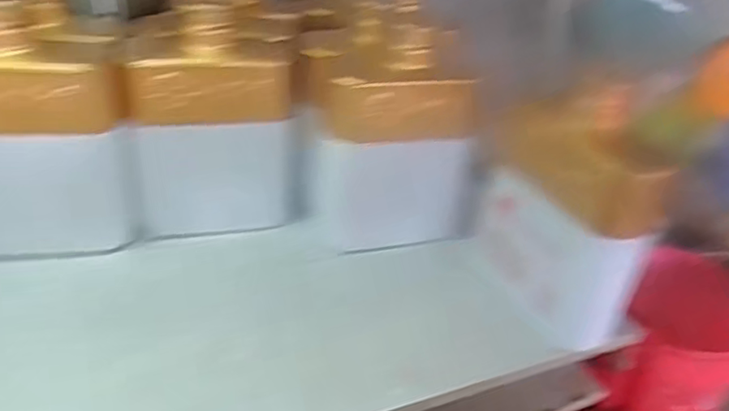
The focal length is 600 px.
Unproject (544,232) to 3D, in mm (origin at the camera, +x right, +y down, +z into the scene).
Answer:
(114, 17, 381)

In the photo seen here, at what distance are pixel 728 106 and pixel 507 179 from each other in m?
0.36

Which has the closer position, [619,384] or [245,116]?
[245,116]

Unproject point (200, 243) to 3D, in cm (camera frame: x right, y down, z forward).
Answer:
(-12.4, 2.9, 45.5)

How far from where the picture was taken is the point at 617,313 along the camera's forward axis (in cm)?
38.1

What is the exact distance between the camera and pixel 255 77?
40.7 cm

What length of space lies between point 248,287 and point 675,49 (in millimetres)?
467

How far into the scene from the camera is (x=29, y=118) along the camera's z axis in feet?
1.24

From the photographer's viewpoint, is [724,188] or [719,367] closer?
[719,367]

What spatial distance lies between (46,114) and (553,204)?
0.32 m

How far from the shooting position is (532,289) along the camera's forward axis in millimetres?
394

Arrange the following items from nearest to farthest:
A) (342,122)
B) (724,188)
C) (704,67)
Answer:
(342,122) < (704,67) < (724,188)

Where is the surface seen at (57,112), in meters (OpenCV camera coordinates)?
(-0.195, -0.059, 0.382)

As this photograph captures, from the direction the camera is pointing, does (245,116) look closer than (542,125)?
No

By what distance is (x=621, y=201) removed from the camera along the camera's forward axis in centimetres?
34.5

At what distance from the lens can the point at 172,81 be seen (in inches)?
15.46

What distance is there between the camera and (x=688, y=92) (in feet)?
2.02

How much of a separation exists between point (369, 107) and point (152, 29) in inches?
7.10

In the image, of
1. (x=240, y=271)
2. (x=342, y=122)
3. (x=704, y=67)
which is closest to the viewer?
(x=342, y=122)

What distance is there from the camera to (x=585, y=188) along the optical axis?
35.4 cm

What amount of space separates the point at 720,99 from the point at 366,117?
42.4 cm

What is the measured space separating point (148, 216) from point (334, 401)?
196mm

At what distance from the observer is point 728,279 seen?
0.50 m
